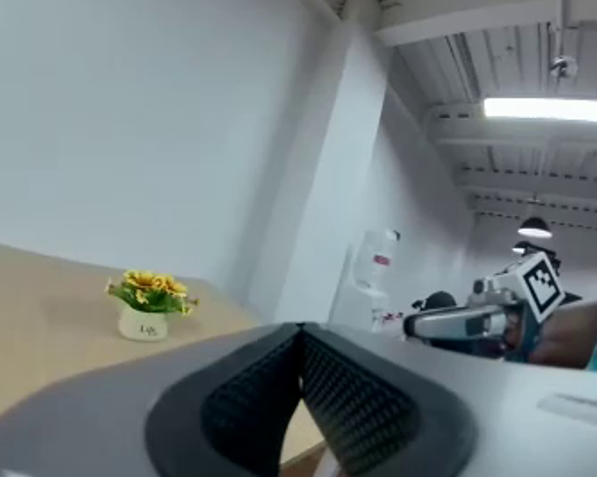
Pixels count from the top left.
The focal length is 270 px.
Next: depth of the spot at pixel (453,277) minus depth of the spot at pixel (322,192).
11.7 ft
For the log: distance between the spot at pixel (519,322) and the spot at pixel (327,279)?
4.7 ft
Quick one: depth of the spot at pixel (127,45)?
2.6 ft
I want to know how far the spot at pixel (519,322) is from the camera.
0.9 ft
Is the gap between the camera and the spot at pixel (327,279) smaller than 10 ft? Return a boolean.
true
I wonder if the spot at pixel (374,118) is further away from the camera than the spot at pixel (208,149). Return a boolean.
true
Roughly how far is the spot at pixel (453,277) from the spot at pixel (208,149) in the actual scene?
17.6 ft
